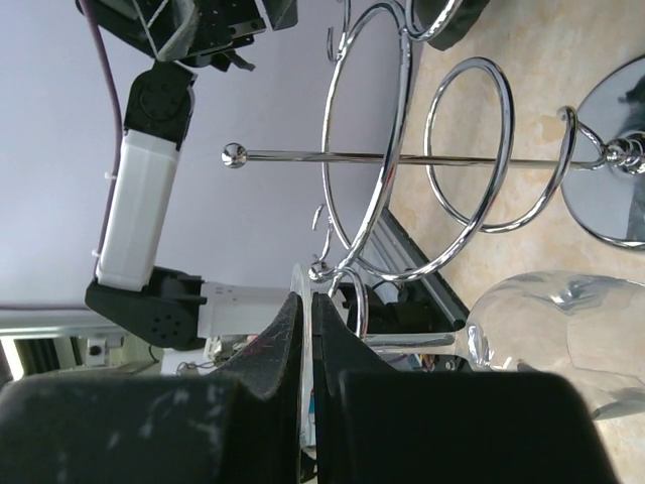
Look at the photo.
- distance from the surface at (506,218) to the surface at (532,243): 0.049m
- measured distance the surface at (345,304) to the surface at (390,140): 0.402m
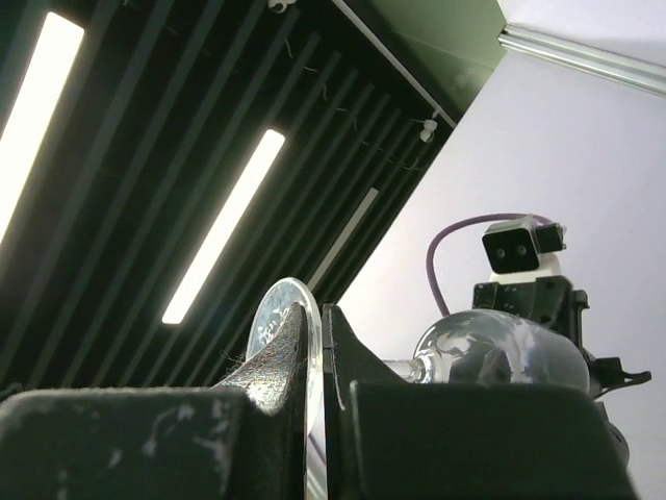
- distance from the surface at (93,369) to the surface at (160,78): 1.466m
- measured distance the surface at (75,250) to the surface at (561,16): 1.778m
